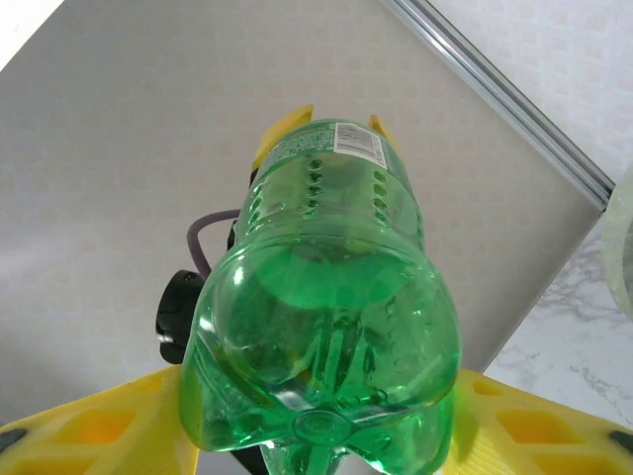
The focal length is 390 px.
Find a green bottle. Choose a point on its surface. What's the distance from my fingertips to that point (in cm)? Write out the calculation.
Where the fingertips would meet: pixel (318, 391), depth ≈ 9.3 cm
Green bottle: pixel (321, 358), depth ≈ 7.3 cm
Forward = object depth − fingertip depth = 7.3 − 9.3 = -2.0 cm
Right of the fingertips ≈ 0.0 cm
Down from the fingertips ≈ -1.4 cm
Total distance = √(forward² + right² + down²) = √((-2.0)² + 0.0² + (-1.4)²) = 2.4 cm
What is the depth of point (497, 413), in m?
0.069
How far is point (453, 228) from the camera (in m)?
0.743
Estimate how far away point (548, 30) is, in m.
0.565
